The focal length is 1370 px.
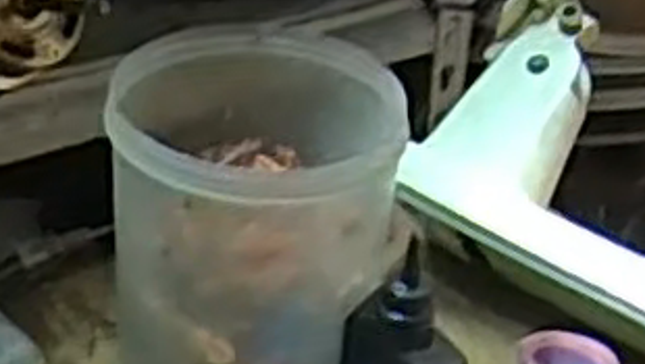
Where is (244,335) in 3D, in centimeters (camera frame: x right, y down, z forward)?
(-3.6, 7.2, 65.4)

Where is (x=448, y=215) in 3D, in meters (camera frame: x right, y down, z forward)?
(0.071, 0.019, 0.770)

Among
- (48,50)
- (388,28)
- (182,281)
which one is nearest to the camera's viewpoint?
(182,281)

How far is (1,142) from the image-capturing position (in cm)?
79.8

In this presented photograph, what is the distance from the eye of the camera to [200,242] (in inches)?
24.59

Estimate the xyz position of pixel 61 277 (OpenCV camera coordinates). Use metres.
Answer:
(-0.146, 0.054, 0.790)

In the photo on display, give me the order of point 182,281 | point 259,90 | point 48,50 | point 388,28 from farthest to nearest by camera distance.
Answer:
point 388,28
point 48,50
point 259,90
point 182,281

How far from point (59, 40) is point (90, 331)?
163mm

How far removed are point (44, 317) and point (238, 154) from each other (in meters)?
0.151

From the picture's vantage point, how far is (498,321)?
0.794 meters

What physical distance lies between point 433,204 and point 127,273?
0.191m

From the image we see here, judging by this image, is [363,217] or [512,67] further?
[512,67]

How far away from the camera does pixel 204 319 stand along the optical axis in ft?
2.117

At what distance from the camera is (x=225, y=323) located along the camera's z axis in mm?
649

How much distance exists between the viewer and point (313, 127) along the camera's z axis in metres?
0.717

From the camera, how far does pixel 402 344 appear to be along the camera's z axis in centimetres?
64.7

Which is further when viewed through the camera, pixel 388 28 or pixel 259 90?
pixel 388 28

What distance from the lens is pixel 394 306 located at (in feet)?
2.109

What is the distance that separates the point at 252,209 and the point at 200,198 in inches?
0.93

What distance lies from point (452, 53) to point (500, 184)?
0.215 metres

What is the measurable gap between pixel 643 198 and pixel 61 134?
480mm

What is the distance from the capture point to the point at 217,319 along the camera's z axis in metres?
0.647

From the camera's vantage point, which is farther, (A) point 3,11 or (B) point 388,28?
(B) point 388,28
